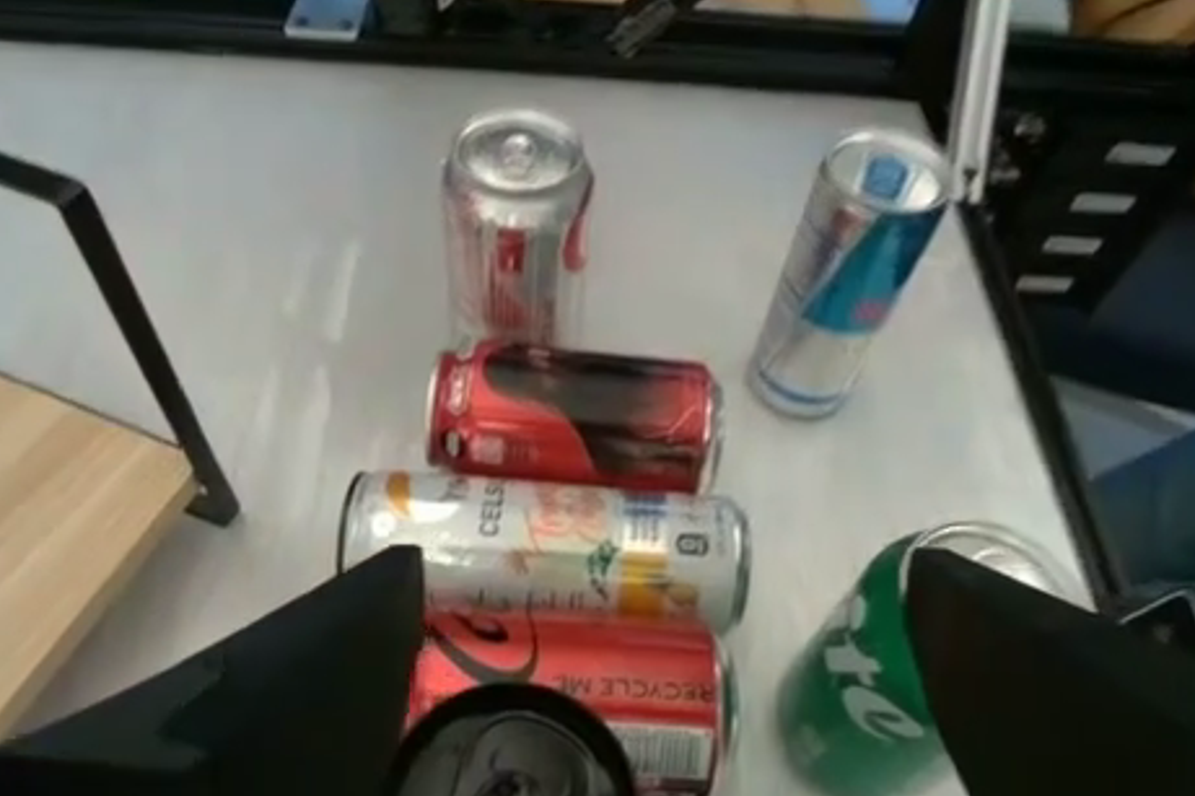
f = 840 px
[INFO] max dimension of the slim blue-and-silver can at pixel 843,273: 13.9 centimeters
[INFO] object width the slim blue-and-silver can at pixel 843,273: 4.9 centimeters
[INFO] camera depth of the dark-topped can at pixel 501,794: 17.3 centimeters
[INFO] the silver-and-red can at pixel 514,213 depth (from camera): 34.6 centimeters
